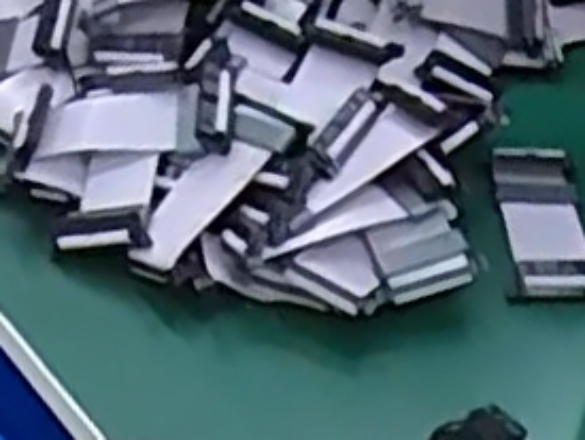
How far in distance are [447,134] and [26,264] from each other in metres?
0.186

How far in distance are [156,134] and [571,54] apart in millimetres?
242

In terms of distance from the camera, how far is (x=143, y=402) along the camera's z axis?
54.5cm

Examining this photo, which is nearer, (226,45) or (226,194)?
(226,194)

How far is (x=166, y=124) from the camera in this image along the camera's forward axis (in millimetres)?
568

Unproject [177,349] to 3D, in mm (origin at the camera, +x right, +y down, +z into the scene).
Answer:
(-46, 53, 545)

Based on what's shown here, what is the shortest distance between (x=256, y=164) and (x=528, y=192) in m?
0.128

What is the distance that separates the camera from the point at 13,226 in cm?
58.5

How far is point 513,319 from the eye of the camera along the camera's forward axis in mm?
540

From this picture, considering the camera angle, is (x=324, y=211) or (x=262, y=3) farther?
(x=262, y=3)

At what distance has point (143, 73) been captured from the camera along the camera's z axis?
597 mm

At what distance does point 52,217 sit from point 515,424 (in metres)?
0.217

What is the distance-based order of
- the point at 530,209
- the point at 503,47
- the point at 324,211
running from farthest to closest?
the point at 503,47 → the point at 530,209 → the point at 324,211

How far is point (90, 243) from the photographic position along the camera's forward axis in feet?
1.819

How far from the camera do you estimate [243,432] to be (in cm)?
53.0

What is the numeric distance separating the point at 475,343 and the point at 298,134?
0.368 feet

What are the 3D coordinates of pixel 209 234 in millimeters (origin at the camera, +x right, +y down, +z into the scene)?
(-33, 6, 542)

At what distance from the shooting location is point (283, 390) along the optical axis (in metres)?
0.531

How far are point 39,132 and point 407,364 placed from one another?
7.12 inches

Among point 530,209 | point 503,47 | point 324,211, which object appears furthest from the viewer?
point 503,47

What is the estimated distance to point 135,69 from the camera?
0.609m

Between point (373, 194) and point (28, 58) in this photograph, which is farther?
point (28, 58)

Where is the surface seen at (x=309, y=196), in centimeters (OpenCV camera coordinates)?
(0.7, -0.9, 54.7)
